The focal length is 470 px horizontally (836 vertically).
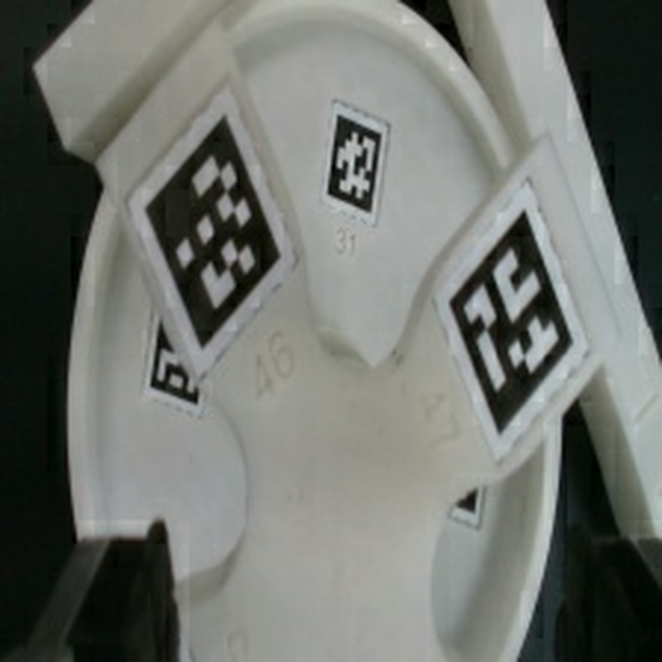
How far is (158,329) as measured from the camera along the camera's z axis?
19.7 centimetres

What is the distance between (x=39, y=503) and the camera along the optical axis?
0.652 ft

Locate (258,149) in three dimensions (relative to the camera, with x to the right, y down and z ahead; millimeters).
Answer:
(-15, -20, 93)

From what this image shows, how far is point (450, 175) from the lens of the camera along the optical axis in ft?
0.664

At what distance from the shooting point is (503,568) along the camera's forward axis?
206 millimetres

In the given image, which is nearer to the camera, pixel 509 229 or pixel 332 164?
pixel 509 229

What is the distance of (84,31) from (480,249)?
0.147m

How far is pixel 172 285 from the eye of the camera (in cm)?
9.2

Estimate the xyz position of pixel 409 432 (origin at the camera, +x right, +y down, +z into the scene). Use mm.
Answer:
(15, 12, 96)

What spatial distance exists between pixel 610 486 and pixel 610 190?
0.075 metres

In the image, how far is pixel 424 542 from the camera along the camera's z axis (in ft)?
0.316

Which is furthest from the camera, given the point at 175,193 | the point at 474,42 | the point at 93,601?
the point at 474,42

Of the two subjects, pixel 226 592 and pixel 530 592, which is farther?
pixel 530 592

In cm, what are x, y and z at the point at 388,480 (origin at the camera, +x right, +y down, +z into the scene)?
(1.1, 1.8, 9.6)

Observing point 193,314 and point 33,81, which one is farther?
point 33,81

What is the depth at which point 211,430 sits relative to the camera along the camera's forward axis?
20.0cm

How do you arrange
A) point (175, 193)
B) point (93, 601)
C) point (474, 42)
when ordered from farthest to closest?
1. point (474, 42)
2. point (175, 193)
3. point (93, 601)

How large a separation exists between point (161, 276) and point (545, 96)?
5.90 inches

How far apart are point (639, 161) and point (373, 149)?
121 mm

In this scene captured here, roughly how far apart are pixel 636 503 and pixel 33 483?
0.833ft

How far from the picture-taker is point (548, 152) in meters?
0.097

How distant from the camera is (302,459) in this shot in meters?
0.094
